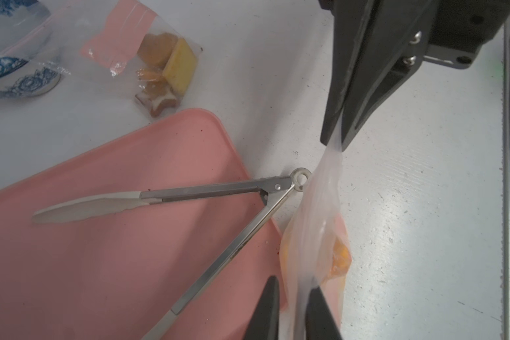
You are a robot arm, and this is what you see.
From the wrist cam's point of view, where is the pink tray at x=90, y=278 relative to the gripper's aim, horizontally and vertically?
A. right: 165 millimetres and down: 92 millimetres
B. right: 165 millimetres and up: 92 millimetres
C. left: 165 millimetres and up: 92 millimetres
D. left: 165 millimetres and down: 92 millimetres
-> D. left: 165 millimetres and down: 92 millimetres
